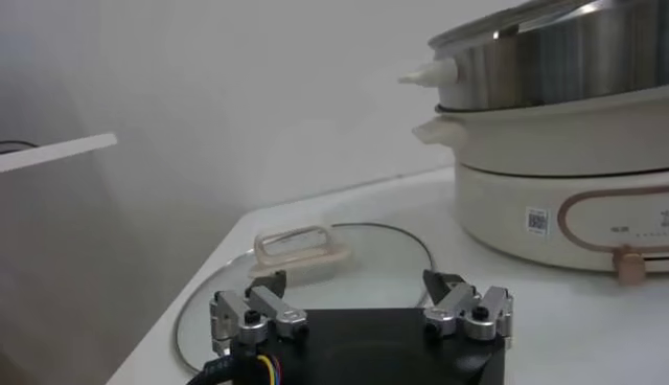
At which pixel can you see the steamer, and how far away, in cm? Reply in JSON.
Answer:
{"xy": [554, 136], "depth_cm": 25.5}

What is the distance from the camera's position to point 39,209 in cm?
72.5

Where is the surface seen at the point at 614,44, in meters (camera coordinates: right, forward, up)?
(0.177, 0.216, 0.097)

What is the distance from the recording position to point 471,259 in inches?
13.69

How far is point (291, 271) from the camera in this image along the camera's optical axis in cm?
41.3

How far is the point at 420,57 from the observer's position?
2.050 feet

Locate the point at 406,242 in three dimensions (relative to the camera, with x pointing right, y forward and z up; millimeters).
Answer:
(86, 414, -53)

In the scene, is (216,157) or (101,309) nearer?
(216,157)

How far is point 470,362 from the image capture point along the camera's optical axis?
0.128 metres

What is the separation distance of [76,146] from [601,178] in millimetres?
553

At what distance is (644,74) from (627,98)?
0.016m

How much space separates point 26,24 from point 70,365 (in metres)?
0.781

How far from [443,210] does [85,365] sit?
95.8 centimetres

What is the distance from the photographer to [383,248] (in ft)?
1.357

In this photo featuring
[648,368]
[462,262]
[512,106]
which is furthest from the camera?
[462,262]

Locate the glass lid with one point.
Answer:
[315,262]

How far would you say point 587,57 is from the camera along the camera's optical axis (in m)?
0.224

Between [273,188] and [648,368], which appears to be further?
[273,188]

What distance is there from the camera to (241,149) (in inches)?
26.88
